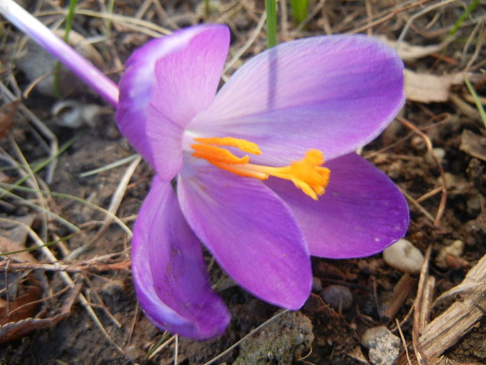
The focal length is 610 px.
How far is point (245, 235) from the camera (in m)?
0.103
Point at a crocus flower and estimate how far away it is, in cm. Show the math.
Location: (255, 167)
Endpoints: (144, 309), (360, 36)
Apparent span = sqrt((360 - 144)^2 + (309 - 36)^2) = 348 px
True span: about 6.0 cm
Distance from the camera = focal length * true span / apparent span = 610 * 6.0 / 348 = 10.5 cm
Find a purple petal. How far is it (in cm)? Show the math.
Location: (308, 98)
Endpoints: (187, 127), (402, 75)
Apparent span = sqrt((402 - 187)^2 + (127 - 75)^2) = 221 px
True span: about 3.8 cm
Distance from the camera = focal length * true span / apparent span = 610 * 3.8 / 221 = 10.5 cm
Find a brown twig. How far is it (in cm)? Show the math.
Location: (437, 162)
Endpoints: (399, 116), (438, 224)
Apparent span = sqrt((438 - 399)^2 + (224 - 116)^2) = 115 px
True span: about 2.4 cm
Distance from the camera = focal length * true span / apparent span = 610 * 2.4 / 115 = 12.7 cm
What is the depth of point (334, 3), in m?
0.154
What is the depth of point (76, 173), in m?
0.128
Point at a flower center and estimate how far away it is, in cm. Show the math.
Location: (241, 166)
Endpoints: (191, 145), (328, 180)
Apparent span = sqrt((328 - 191)^2 + (180 - 145)^2) = 141 px
True span: about 2.4 cm
Distance from the camera = focal length * true span / apparent span = 610 * 2.4 / 141 = 10.4 cm
